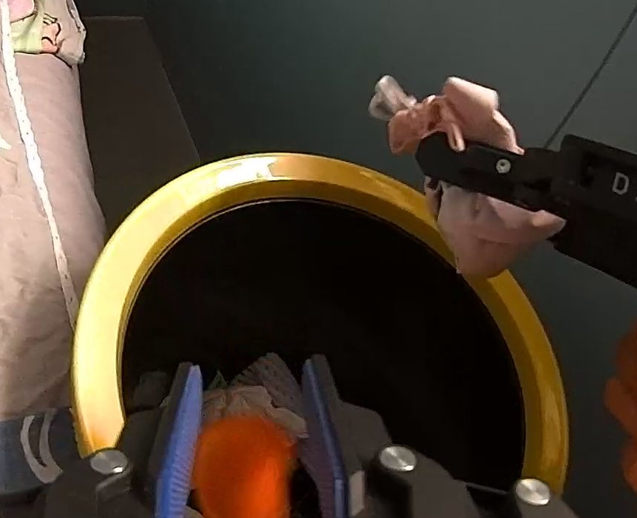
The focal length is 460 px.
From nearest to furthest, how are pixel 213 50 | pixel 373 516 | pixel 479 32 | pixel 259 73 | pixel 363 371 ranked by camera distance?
pixel 373 516 → pixel 363 371 → pixel 479 32 → pixel 259 73 → pixel 213 50

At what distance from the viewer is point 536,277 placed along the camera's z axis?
38.3 cm

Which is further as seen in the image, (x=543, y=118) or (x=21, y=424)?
(x=543, y=118)

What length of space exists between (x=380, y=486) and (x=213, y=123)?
1008 millimetres

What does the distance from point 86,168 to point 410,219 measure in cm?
28.0

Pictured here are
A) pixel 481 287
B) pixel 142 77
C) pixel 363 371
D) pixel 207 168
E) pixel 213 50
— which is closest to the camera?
pixel 207 168

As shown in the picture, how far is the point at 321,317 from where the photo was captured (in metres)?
0.328

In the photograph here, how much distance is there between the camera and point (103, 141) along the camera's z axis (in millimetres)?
987

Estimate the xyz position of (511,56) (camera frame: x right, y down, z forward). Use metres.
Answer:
(0.187, -0.187, 0.370)

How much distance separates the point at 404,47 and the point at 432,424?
1.330ft

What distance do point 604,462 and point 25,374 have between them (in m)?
0.447

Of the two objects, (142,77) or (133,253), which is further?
(142,77)

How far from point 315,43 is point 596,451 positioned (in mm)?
630

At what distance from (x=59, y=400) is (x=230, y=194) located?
0.146 meters

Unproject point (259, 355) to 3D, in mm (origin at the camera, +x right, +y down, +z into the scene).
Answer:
(-40, 67, 312)

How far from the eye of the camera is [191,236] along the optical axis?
237 mm

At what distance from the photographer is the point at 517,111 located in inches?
14.96

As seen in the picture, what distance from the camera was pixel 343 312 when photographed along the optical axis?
1.084 ft

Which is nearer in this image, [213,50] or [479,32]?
[479,32]

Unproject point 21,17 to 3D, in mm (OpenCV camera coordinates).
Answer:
(-328, -284, 384)

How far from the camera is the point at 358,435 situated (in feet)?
0.289

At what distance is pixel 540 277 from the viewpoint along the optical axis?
0.378 m

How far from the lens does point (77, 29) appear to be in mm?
451
